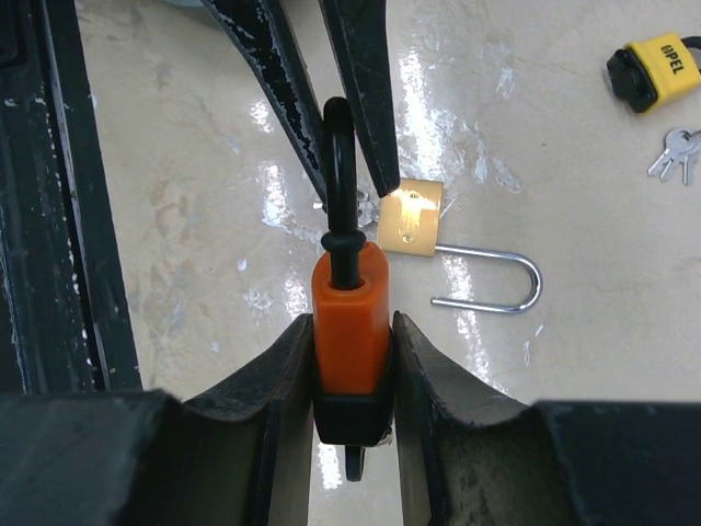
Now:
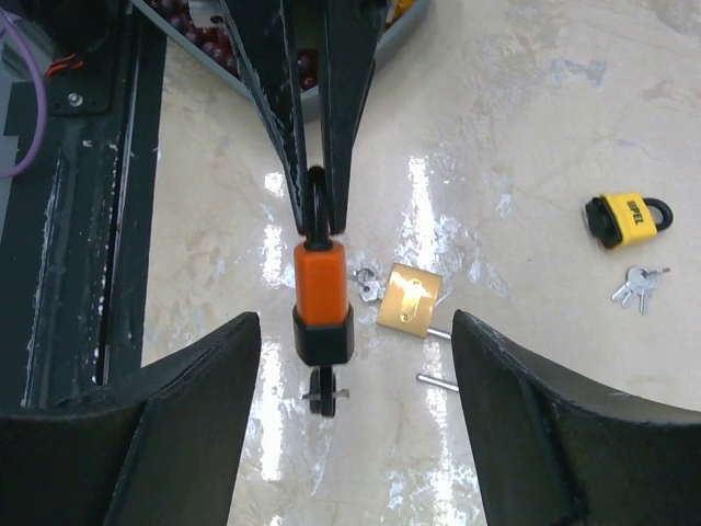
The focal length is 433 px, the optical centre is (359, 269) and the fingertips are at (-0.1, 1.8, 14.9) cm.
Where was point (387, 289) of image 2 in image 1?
[381, 208]
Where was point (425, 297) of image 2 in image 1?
[427, 210]
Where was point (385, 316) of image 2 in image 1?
[384, 239]
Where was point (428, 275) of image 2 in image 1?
[427, 184]
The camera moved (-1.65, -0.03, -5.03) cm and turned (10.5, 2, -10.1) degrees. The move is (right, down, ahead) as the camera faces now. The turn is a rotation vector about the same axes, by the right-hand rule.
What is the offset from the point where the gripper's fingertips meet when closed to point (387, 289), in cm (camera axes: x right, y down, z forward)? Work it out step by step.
In image 1: (381, 208)
Lens distortion: small
Without the rotation = (381, 208) rotated by (-10.5, -2, 10.1) degrees = (369, 291)
Disparity in x = 369 - 387 = -18 px
Pixels from centre = 369 - 359 = 10 px
Depth = (focal length * move right - pixels from centre * move ahead) / disparity = (433 * (-1.65) - 10 * (-5.03)) / (-18) = (-714.45 - (-50.3)) / (-18) = -664.15 / (-18) = 36.9 cm
Right of the camera = (x - centre x) * depth / focal length = (387 - 359) * 36.9 / 433 = 2.4 cm
Down from the camera = (y - centre y) * depth / focal length = (289 - 269) * 36.9 / 433 = 1.7 cm
From the fingertips = (right, down, depth) - fingertips = (2.4, 1.7, 36.9) - (-0.1, 1.8, 14.9) = (2.5, -0.1, 22.0) cm
Between the fingers? no
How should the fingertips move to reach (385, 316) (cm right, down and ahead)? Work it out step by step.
In image 1: (384, 239)
Lens distortion: small
Without the rotation = (384, 239) rotated by (-10.5, -2, 10.1) degrees = (367, 322)
Disparity in x = 367 - 385 = -18 px
Pixels from centre = 367 - 359 = 8 px
Depth = (focal length * move right - pixels from centre * move ahead) / disparity = (433 * (-1.65) - 8 * (-5.03)) / (-18) = (-714.45 - (-40.24)) / (-18) = -674.21 / (-18) = 37.5 cm
Right of the camera = (x - centre x) * depth / focal length = (385 - 359) * 37.5 / 433 = 2.3 cm
Down from the camera = (y - centre y) * depth / focal length = (316 - 269) * 37.5 / 433 = 4.1 cm
From the fingertips = (right, down, depth) - fingertips = (2.3, 4.1, 37.5) - (-0.1, 1.8, 14.9) = (2.4, 2.3, 22.6) cm
Between the fingers? no
